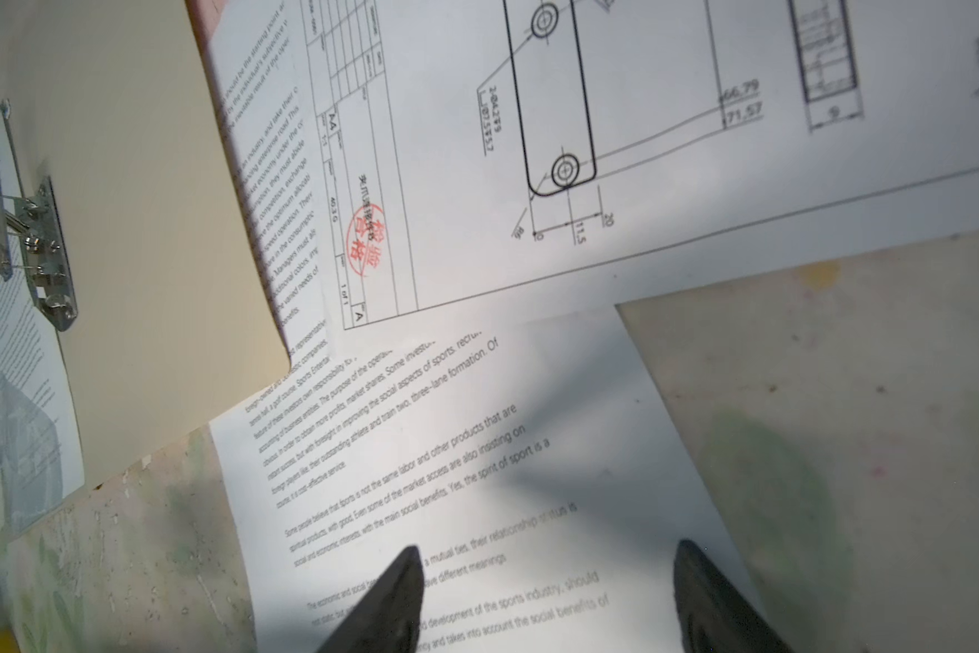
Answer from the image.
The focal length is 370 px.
For the fingers to point straight at the text sheet at x=520, y=462, how much horizontal and vertical travel is needed?

0.2 inches left, then 0.3 inches up

Please estimate how far the text sheet at x=520, y=462 lies ahead of the gripper tips along its pointing axis.

1.0 inches

